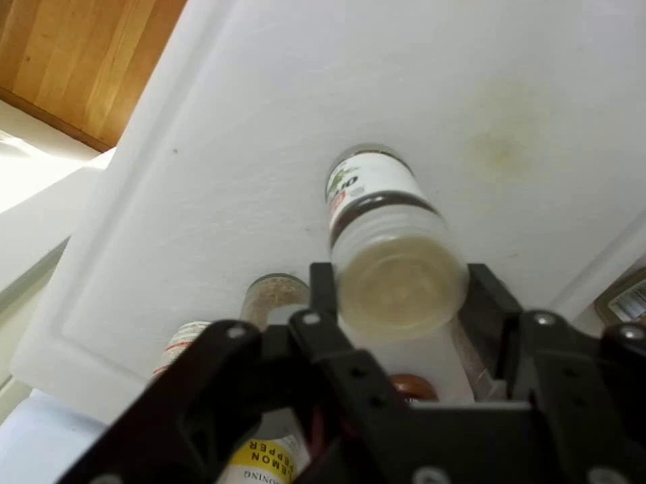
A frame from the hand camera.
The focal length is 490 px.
Distance of the spot at pixel [607, 93] from camera < 600mm? (yes/no) Yes
How far from the spot at pixel [607, 93] is the spot at pixel [386, 439] in mm? Answer in a sentence. Measured in 3D, the distance from the spot at pixel [386, 439] to the spot at pixel [607, 93] is 251mm.
Does the spot at pixel [568, 389] lie beyond 200mm of the camera? (yes/no) No
How far away from the viewer does the spot at pixel [294, 335] sit in mm? Answer in a sentence. The spot at pixel [294, 335] is at a depth of 119mm.
What is the depth value of the spot at pixel [386, 439] in mm? Answer in a sentence. The spot at pixel [386, 439] is at a depth of 77mm.
Is the distance from the camera to the spot at pixel [353, 357] greater than the distance to the spot at pixel [112, 227]? (yes/no) No
